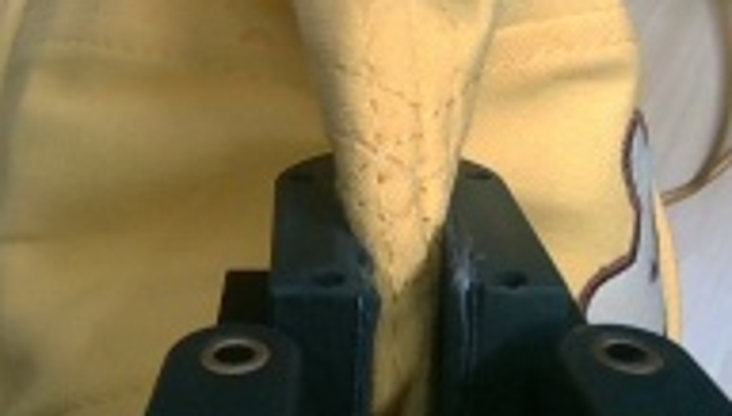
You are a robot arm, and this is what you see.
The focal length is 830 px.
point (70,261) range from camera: 0.156 meters
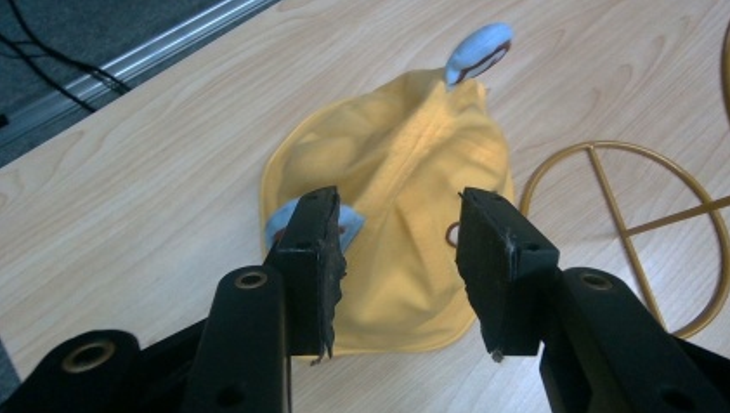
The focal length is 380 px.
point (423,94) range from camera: 0.182 meters
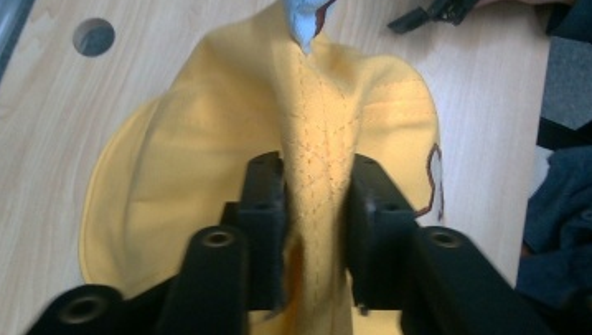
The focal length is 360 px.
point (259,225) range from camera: 0.079 meters
